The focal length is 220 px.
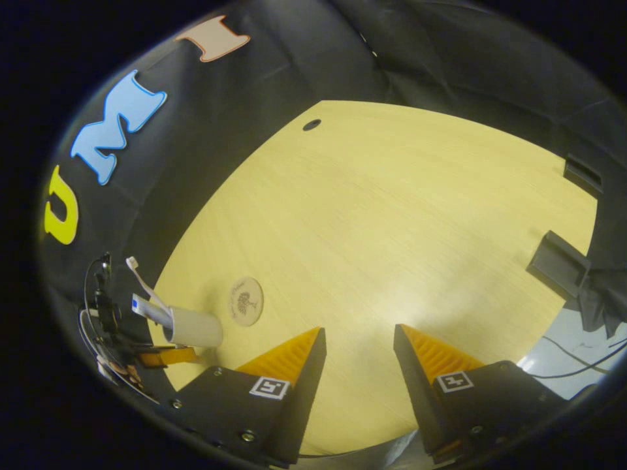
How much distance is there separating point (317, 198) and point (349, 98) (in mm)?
630

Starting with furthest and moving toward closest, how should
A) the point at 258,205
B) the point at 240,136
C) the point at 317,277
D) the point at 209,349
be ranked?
1. the point at 240,136
2. the point at 258,205
3. the point at 209,349
4. the point at 317,277

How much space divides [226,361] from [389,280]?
0.960 feet

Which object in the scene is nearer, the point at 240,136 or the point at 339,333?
the point at 339,333

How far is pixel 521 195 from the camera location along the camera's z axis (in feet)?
0.530

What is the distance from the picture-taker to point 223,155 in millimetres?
575

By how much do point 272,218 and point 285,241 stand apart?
0.072m

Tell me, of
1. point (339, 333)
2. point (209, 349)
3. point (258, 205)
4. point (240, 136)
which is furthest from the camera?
point (240, 136)

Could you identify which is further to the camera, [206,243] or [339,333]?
[206,243]

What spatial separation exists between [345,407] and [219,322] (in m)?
0.253

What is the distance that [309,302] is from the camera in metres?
0.246

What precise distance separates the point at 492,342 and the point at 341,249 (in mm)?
209

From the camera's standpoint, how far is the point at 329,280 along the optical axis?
0.248 metres

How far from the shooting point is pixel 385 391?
149mm

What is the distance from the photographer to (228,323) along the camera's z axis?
30.4 cm

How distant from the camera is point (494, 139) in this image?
21.3 cm

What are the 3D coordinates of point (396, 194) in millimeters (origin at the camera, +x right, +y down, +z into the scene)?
(105, -62, 260)

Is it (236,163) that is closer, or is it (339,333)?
(339,333)

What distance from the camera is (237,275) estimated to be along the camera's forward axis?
13.51 inches

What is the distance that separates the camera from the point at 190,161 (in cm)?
51.9

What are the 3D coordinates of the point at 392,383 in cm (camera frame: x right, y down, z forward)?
(7.0, 16.2, 15.0)

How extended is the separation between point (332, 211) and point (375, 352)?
0.212 meters

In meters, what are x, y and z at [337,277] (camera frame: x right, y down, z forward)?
(0.028, 0.055, 0.245)
